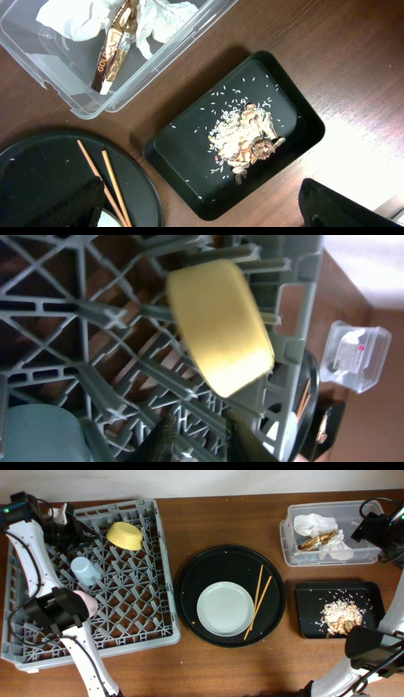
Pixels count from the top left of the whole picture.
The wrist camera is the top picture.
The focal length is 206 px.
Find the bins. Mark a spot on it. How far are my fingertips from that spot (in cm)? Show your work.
Where the fingertips would meet: at (200, 188), depth ≈ 9.5 cm
Bins: at (202, 214), depth ≈ 37.6 cm
Ahead = object depth − fingertip depth = 37.6 − 9.5 = 28.1 cm
Right of the fingertips ≈ 0.4 cm
Down from the fingertips ≈ 15.2 cm
Distance = √(ahead² + right² + down²) = √(28.1² + 0.4² + 15.2²) = 32.0 cm
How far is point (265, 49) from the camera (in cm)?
36.3
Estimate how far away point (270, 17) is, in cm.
35.5
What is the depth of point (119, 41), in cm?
32.4
